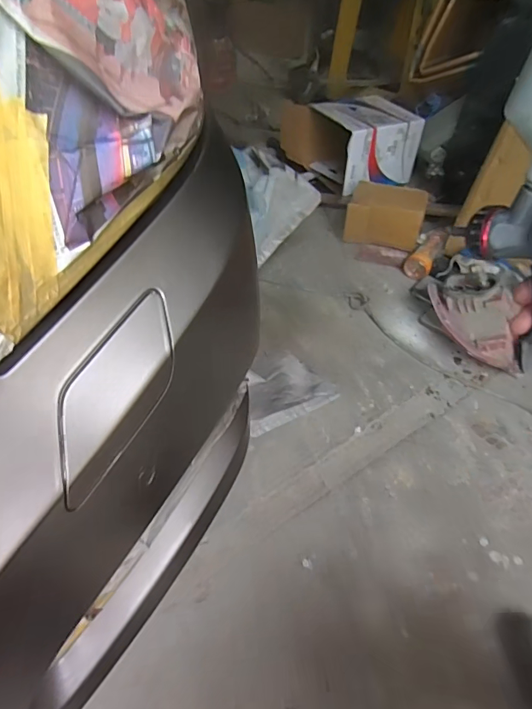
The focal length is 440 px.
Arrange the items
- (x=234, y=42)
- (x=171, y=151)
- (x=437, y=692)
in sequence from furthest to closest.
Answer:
(x=234, y=42)
(x=437, y=692)
(x=171, y=151)

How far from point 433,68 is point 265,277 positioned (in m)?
0.742

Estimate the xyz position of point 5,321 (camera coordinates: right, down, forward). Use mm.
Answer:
(-156, -19, 262)

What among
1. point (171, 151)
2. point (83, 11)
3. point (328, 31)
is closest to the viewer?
point (83, 11)

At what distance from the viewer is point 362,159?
118.7cm

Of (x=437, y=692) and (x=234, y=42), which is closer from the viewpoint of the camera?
(x=437, y=692)

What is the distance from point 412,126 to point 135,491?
47.63 inches

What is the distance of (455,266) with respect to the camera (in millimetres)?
1043

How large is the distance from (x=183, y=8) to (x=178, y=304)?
231 millimetres

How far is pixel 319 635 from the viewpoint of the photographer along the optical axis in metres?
0.638

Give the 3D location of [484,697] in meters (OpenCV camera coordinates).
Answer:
(0.297, 0.468, 0.597)

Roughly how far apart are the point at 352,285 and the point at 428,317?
0.668 ft

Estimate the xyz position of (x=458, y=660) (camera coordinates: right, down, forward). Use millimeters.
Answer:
(274, 434, 622)

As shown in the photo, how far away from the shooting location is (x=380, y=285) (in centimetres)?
111.4

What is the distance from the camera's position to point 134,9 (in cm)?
27.2

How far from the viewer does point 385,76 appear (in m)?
1.699

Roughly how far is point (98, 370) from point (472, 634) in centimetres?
66.5

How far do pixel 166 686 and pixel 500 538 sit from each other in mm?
566

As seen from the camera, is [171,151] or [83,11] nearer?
[83,11]

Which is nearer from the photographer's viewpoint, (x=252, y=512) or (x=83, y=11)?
(x=83, y=11)

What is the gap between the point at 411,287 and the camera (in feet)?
3.605

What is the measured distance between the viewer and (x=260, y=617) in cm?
65.3

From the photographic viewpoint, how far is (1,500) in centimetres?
26.4
